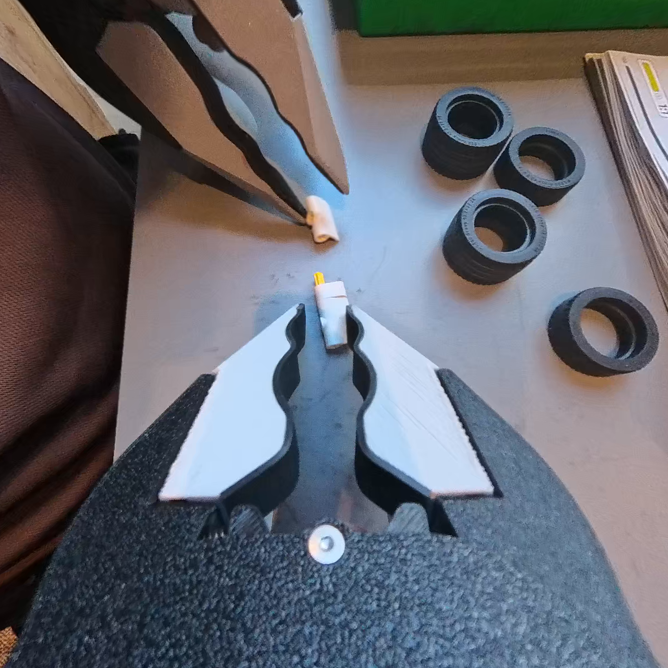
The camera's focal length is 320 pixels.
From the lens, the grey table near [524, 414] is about 5.9 inches away.
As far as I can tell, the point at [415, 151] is 7.6 inches from the camera.
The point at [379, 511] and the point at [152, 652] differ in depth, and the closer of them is the point at [152, 652].
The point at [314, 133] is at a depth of 5.3 inches.
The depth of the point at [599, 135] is 7.9 inches.
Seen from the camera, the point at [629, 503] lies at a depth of 5.5 inches.
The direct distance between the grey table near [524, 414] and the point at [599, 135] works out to 7.2 inches.
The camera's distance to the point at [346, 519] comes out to 5.3 inches.
